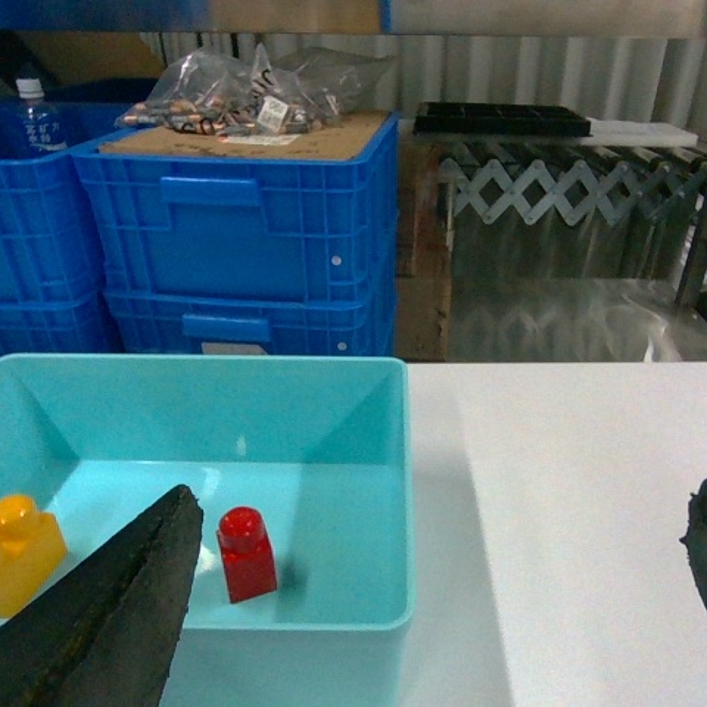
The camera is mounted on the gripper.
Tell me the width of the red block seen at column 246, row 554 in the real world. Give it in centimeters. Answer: 3.1 centimeters
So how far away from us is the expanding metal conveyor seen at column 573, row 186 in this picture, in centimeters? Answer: 150.8 centimeters
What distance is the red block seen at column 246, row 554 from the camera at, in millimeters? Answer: 361 millimeters
